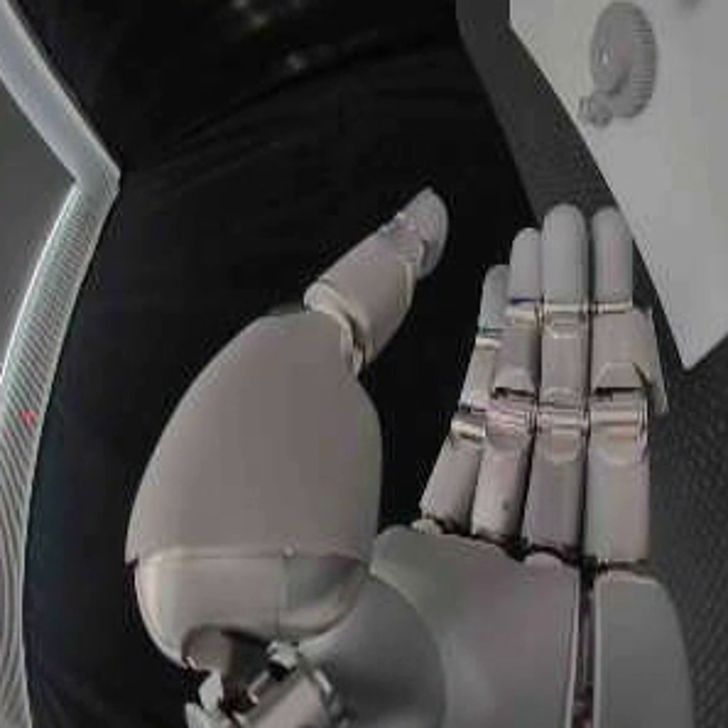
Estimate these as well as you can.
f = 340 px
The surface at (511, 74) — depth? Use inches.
13.4
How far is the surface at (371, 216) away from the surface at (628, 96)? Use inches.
33.0
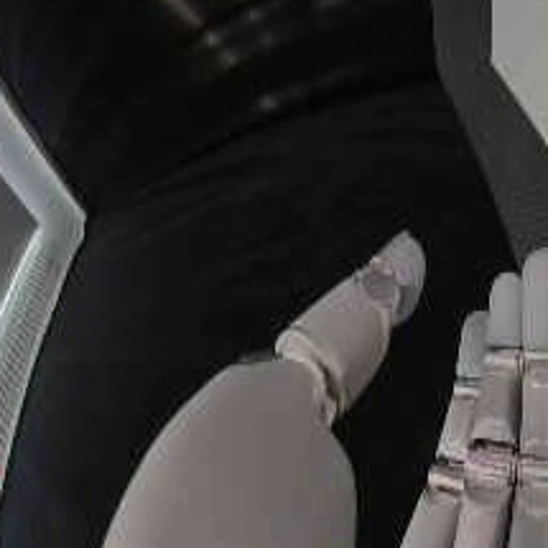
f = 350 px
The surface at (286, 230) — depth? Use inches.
44.7
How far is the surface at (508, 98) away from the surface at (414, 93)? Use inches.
42.6
